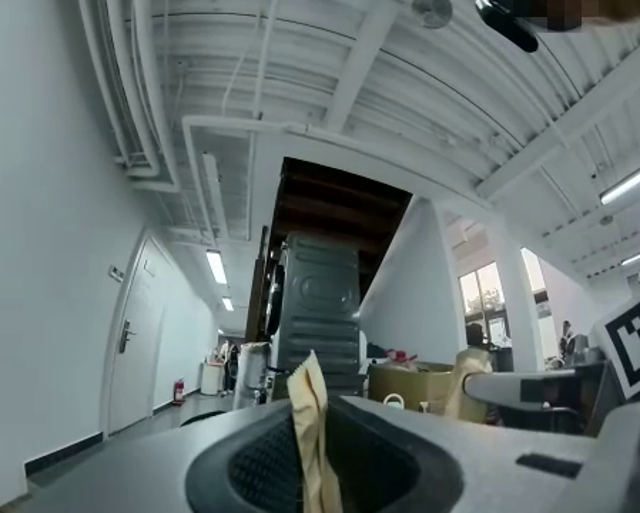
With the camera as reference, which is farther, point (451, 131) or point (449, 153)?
point (449, 153)

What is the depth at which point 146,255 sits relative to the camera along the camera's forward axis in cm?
192.3

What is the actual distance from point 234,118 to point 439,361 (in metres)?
2.26

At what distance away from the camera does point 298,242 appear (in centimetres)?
131.2

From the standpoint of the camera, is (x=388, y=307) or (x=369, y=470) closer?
(x=369, y=470)

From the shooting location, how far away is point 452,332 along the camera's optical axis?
1413 millimetres

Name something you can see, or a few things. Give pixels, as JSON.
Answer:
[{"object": "thin tan toothbrush packet", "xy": [308, 418]}]

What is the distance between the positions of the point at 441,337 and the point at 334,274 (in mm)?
1038

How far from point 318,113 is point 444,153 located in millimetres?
1171

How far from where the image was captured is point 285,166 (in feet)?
5.71

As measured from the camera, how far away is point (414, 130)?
1644 millimetres

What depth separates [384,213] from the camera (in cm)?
224.7

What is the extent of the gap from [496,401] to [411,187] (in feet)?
6.64

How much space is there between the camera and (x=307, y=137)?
1482mm

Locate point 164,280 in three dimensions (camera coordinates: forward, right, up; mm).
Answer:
(2386, -1973, -234)

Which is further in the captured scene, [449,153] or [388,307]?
[388,307]

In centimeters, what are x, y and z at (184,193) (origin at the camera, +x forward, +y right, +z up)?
(187.5, -127.7, 64.5)

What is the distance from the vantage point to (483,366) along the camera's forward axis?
0.539ft
